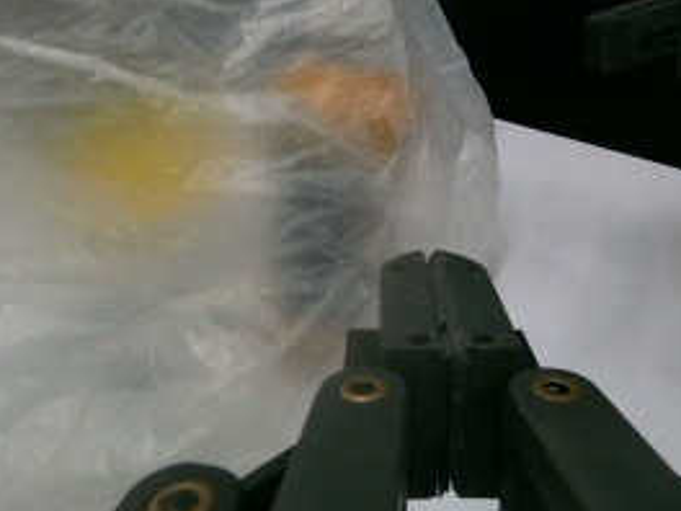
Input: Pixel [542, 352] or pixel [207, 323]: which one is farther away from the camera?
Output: Pixel [542, 352]
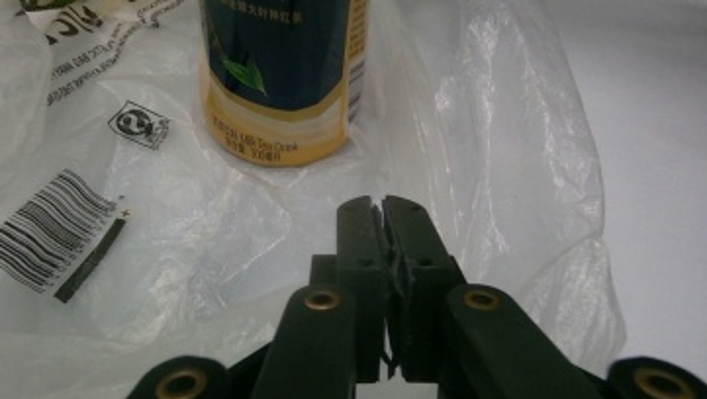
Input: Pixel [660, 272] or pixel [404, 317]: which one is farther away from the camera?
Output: Pixel [660, 272]
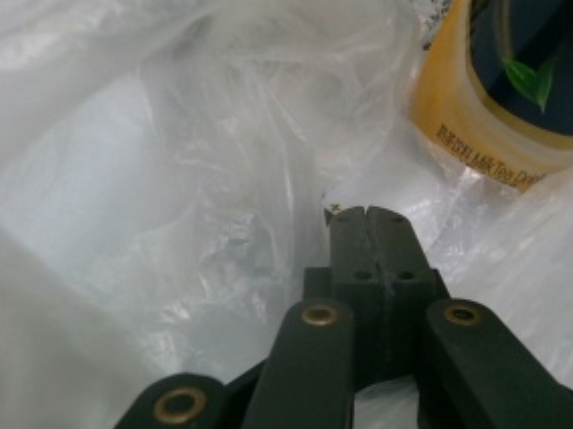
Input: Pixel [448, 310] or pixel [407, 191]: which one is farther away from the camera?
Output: Pixel [407, 191]
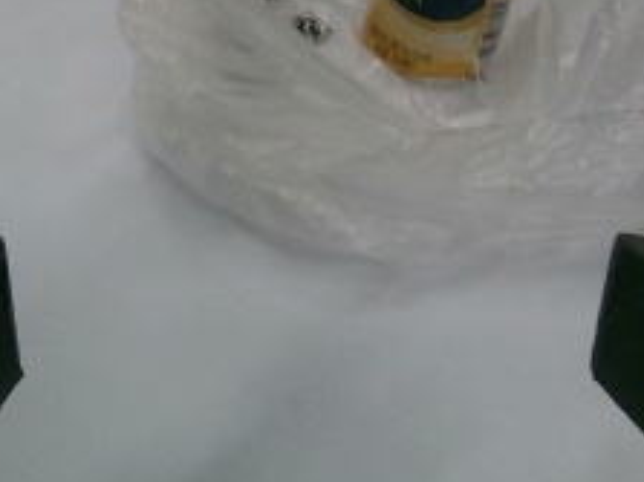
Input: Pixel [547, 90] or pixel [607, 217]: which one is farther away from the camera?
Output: Pixel [547, 90]
